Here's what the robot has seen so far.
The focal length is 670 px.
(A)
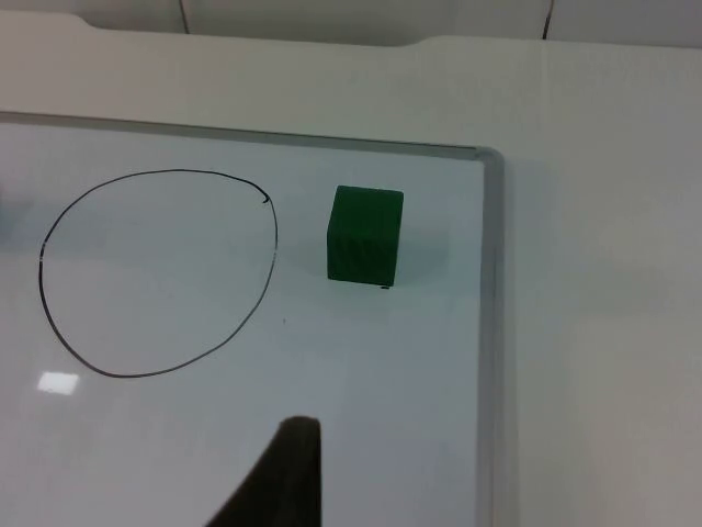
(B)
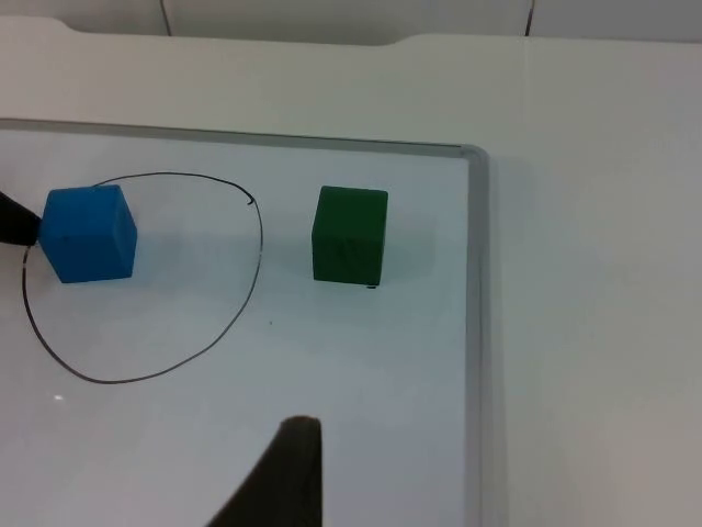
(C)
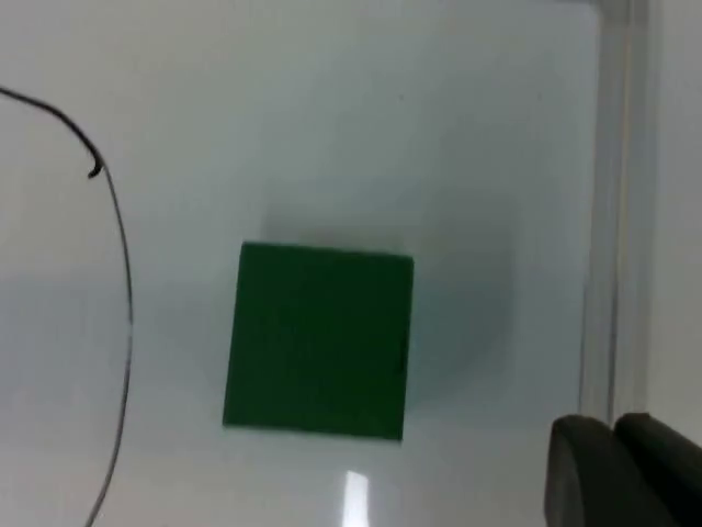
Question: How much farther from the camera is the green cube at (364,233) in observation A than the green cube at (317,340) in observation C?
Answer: 27.3 centimeters

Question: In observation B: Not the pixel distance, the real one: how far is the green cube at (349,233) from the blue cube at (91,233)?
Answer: ~17.4 centimeters

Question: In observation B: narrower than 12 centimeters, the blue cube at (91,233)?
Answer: yep

